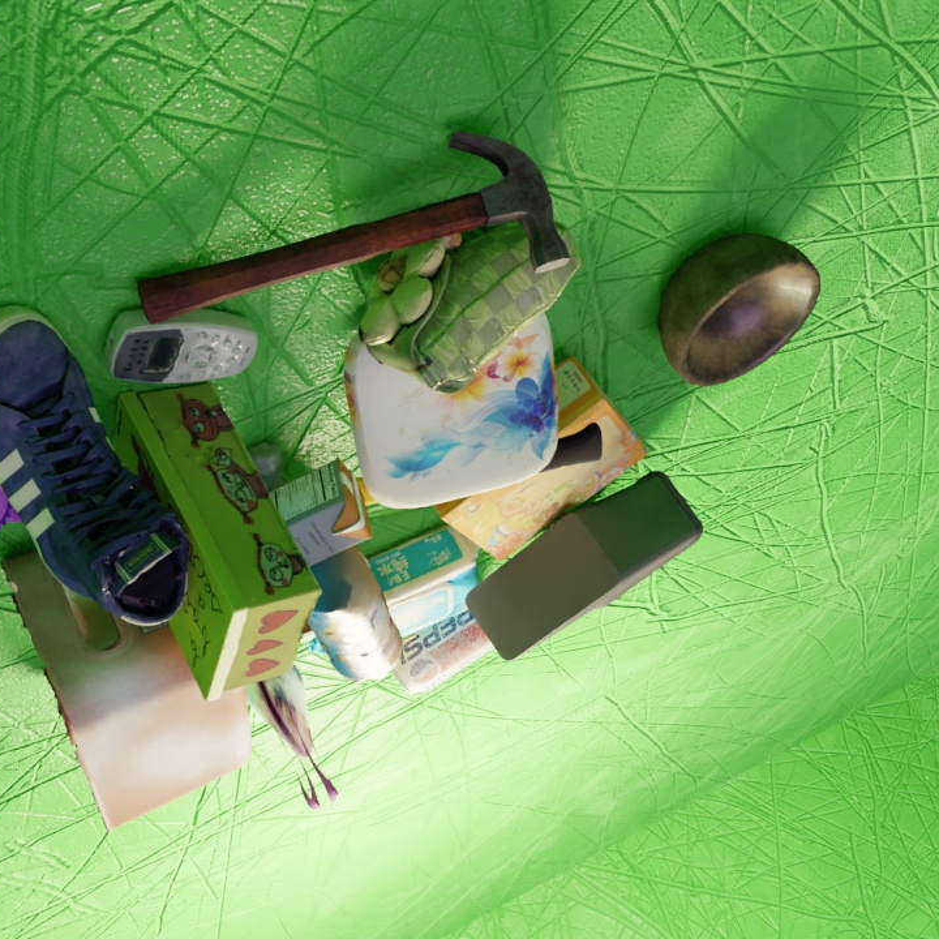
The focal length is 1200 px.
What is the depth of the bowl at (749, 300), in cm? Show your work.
Opposite edges: (668, 361), (804, 254)
True size across the line of sight ≈ 16.8 cm
Size in the image = sqrt((804 - 668)^2 + (361 - 254)^2) = 173 px
Depth = focal length * true size / size in the image = 1200 * 16.8 / 173 = 116.5 cm
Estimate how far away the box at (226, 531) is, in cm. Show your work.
Opposite edges: (162, 389), (272, 678)
True size across the line of sight ≈ 23.8 cm
Size in the image = sqrt((272 - 162)^2 + (678 - 389)^2) = 309 px
Depth = focal length * true size / size in the image = 1200 * 23.8 / 309 = 92.4 cm
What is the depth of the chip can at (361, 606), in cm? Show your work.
Opposite edges: (325, 559), (380, 679)
True size across the line of sight ≈ 12.5 cm
Size in the image = sqrt((380 - 325)^2 + (679 - 559)^2) = 132 px
Depth = focal length * true size / size in the image = 1200 * 12.5 / 132 = 113.6 cm
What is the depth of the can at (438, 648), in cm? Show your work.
Opposite edges: (396, 678), (481, 628)
True size across the line of sight ≈ 11.9 cm
Size in the image = sqrt((481 - 396)^2 + (678 - 628)^2) = 99 px
Depth = focal length * true size / size in the image = 1200 * 11.9 / 99 = 144.2 cm
